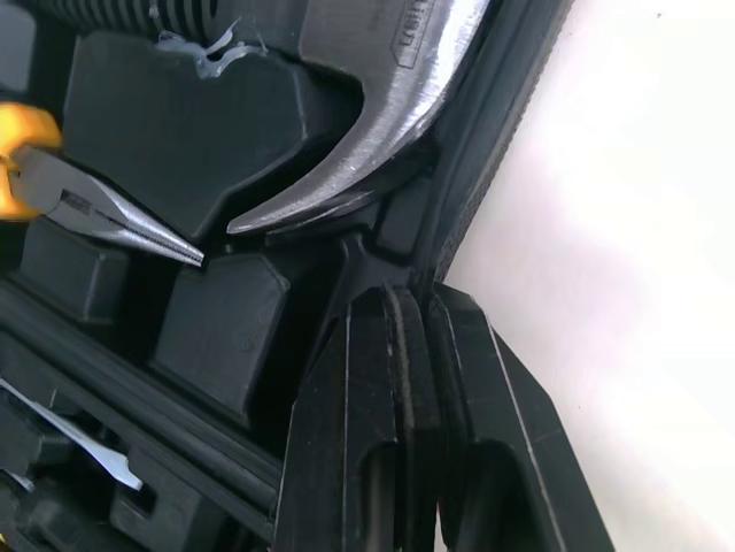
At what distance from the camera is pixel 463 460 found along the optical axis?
57mm

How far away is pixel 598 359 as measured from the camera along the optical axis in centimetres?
9.6

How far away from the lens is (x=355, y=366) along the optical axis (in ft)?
0.21

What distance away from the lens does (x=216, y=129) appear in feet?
0.33

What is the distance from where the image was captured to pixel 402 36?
0.261 feet

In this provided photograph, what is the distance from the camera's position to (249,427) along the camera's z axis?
0.10 m

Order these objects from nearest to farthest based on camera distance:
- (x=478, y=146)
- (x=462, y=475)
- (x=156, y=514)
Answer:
(x=462, y=475)
(x=478, y=146)
(x=156, y=514)

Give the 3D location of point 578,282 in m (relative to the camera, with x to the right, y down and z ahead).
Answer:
(0.046, 0.000, 0.097)

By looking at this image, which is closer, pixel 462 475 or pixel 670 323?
pixel 462 475

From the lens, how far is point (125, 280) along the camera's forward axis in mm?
118

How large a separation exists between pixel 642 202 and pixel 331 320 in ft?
0.24

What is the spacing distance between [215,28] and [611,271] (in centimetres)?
10.2

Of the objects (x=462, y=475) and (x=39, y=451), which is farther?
(x=39, y=451)

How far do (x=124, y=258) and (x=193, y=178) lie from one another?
30 mm

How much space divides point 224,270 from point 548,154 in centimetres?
7.5

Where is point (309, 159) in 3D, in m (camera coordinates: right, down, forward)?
(-0.012, -0.026, 0.094)

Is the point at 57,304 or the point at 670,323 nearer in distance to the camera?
the point at 670,323

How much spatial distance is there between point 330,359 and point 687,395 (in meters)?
0.07

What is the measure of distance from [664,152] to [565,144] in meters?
0.02

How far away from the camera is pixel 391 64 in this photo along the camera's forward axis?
81mm

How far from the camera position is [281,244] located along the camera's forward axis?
0.10 meters

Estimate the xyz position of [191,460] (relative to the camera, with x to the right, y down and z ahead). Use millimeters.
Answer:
(-40, 40, 102)

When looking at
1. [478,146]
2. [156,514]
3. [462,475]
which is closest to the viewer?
[462,475]
